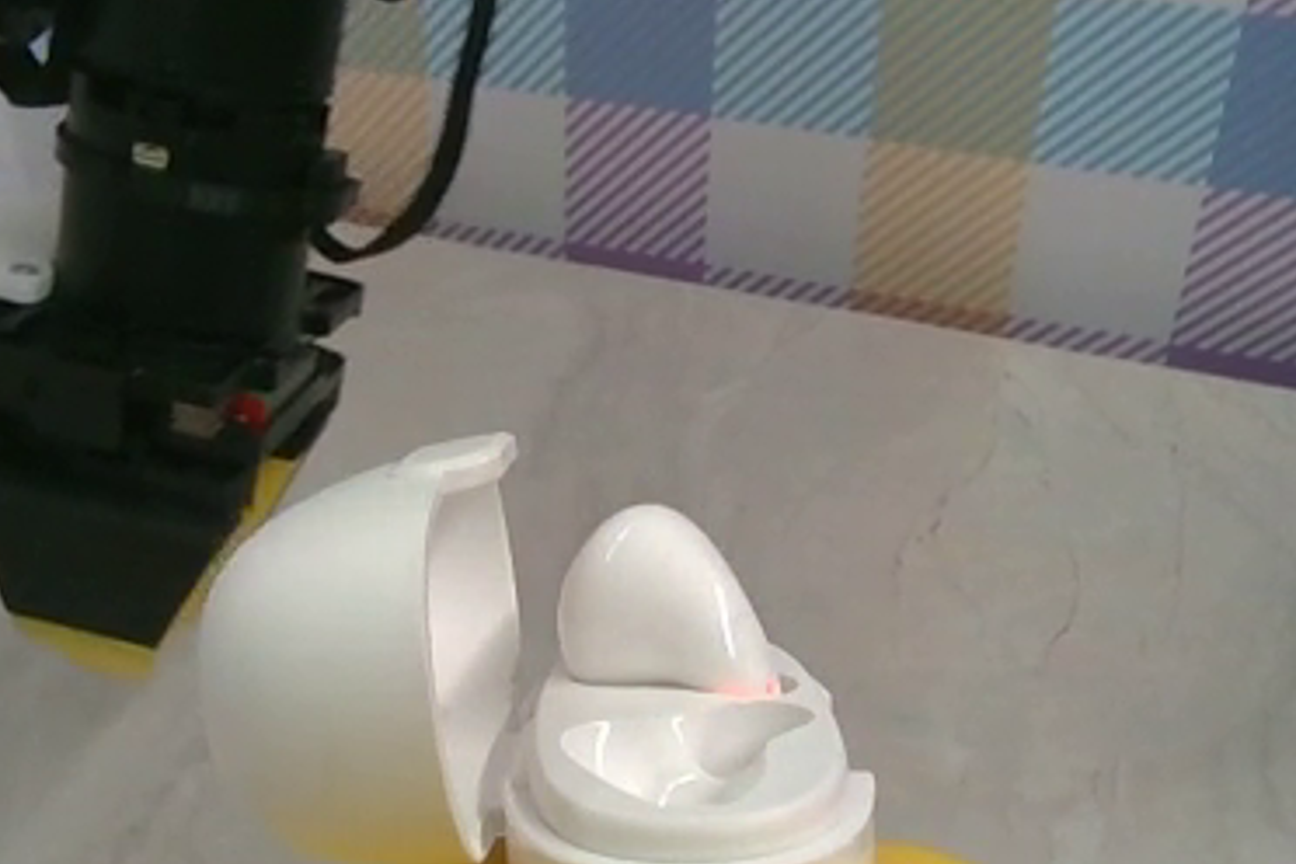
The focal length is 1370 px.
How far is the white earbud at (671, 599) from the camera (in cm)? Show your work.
Physical size ~ 1.2 cm
Edge pixels: (567, 590), (751, 607)
Size in the image = sqrt((751 - 567)**2 + (607 - 590)**2) = 185 px
Distance = focal length * physical size / size in the image = 1370 * 1.2 / 185 = 8.9 cm
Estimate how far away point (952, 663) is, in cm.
47.9
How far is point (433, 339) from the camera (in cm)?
68.0
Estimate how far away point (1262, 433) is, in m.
0.629
